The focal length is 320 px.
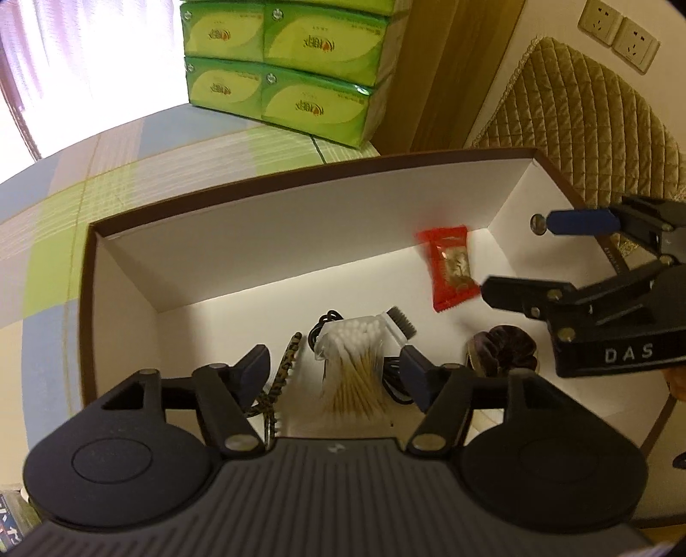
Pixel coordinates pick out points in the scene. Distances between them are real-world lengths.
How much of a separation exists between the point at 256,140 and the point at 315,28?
15.4 cm

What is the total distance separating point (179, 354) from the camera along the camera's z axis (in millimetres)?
217

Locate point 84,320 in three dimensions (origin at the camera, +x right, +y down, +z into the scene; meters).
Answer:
(-0.119, 0.020, 0.114)

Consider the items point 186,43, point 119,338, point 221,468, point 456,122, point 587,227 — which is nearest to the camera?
point 221,468

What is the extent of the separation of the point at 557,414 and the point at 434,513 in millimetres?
44

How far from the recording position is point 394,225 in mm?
249

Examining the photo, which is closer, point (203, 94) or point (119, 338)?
point (119, 338)

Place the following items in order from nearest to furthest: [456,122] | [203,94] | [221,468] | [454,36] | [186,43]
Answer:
1. [221,468]
2. [186,43]
3. [203,94]
4. [454,36]
5. [456,122]

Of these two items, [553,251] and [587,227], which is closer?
[587,227]

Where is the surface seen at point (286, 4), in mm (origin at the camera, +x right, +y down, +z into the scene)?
(-53, -271, 230)

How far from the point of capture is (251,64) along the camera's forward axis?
0.300 metres

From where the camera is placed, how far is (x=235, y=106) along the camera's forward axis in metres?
0.356

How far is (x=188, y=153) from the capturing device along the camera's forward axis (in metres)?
0.330

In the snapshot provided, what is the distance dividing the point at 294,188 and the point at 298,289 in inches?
4.06

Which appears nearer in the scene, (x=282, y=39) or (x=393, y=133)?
(x=282, y=39)

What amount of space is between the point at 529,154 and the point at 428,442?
0.265m

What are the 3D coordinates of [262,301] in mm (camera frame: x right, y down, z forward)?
(-61, 20, 250)

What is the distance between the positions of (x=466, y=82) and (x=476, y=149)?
21.79 inches

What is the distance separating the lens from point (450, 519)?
0.039 metres

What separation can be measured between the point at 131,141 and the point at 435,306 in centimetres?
42.0

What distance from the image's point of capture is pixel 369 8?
215 mm

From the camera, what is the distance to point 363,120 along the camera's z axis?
0.318 meters

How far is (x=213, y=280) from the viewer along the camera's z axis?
0.736 ft
